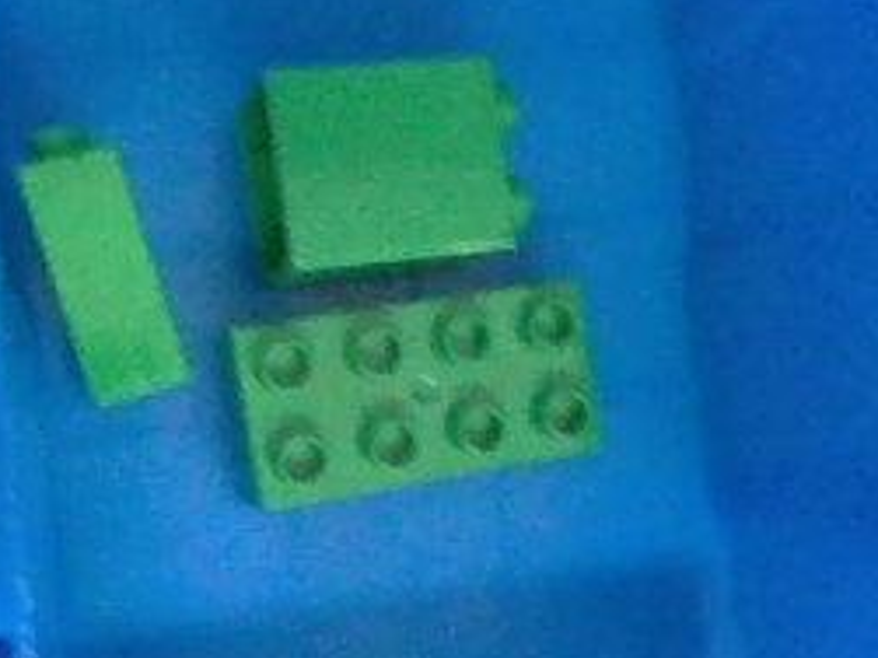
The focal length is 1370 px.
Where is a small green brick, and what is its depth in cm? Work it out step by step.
Pixel: (470, 383)
Edges: (247, 421), (588, 364)
Apparent size = sqrt((588 - 247)**2 + (421 - 364)**2) = 346 px
Actual size ~ 6.2 cm
Distance = focal length * actual size / apparent size = 1370 * 6.2 / 346 = 24.5 cm
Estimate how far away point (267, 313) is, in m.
0.248
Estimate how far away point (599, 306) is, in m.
0.267
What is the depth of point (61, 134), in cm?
21.7
